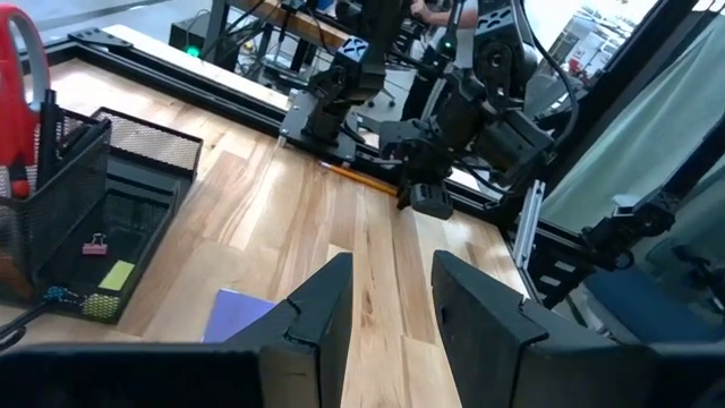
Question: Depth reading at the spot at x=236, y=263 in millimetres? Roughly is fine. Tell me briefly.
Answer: Its depth is about 362 millimeters.

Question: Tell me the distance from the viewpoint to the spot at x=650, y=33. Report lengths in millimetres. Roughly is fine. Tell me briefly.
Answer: 493 millimeters.

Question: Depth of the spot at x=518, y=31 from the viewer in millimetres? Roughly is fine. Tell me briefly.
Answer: Looks like 401 millimeters.

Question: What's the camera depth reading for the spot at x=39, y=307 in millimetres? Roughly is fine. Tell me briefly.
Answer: Roughly 245 millimeters from the viewpoint.

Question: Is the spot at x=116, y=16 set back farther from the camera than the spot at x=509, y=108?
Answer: Yes.

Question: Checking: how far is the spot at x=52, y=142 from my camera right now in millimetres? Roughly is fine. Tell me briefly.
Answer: About 250 millimeters from the camera.

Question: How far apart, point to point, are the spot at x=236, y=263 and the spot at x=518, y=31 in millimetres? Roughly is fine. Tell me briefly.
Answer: Straight line: 389 millimeters.

